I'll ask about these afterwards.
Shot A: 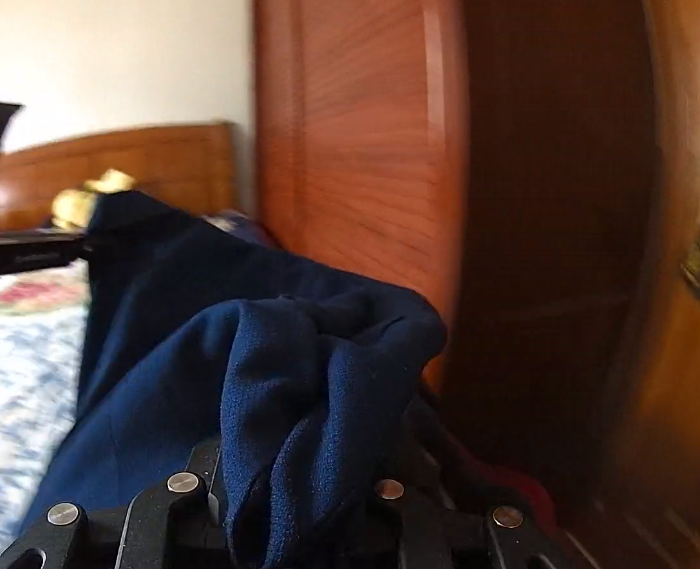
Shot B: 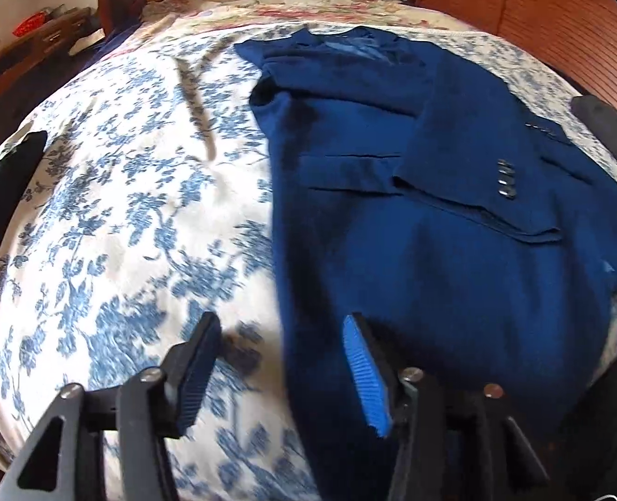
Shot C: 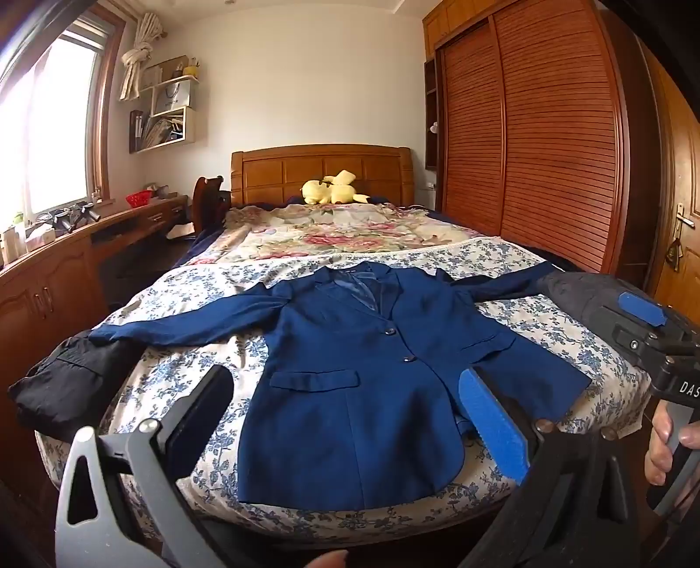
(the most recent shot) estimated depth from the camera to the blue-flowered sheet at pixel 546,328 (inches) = 19.7
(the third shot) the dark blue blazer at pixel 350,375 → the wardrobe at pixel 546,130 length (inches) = 48.3
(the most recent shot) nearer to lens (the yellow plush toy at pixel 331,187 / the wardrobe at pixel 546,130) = wardrobe
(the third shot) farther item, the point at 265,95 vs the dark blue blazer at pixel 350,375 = point at 265,95
